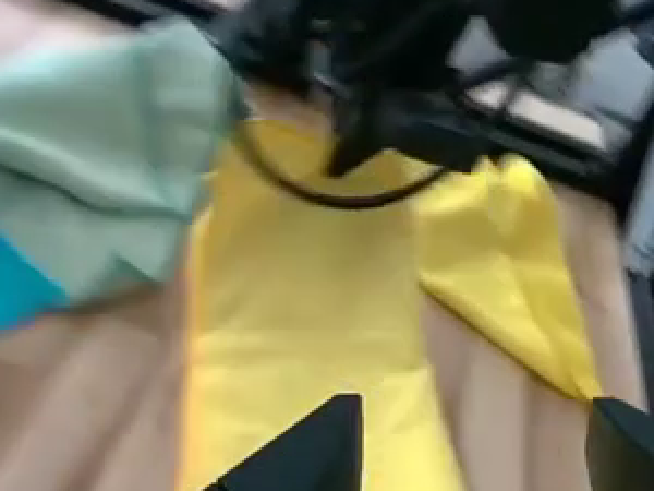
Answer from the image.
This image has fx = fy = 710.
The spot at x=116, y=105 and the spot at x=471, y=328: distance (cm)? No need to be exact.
About 30 cm.
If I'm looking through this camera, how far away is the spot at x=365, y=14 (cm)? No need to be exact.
About 37 cm.
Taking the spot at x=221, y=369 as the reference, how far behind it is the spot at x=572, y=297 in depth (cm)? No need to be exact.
About 13 cm.
